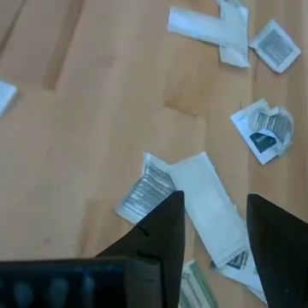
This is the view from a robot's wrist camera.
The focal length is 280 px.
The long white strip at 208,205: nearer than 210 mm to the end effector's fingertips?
yep

